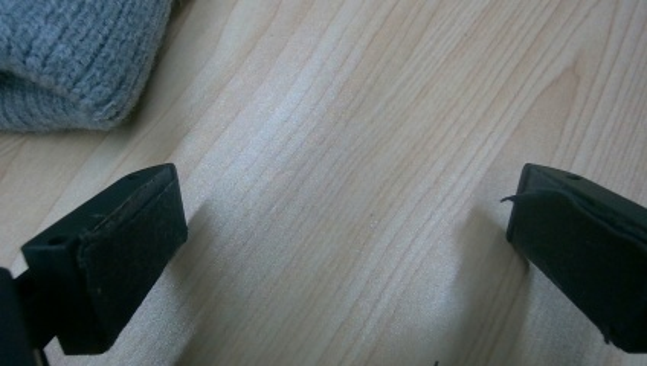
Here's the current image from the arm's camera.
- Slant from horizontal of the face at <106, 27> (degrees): 51
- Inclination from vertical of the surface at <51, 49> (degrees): 52
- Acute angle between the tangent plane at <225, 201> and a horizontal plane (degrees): 0
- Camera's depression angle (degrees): 68
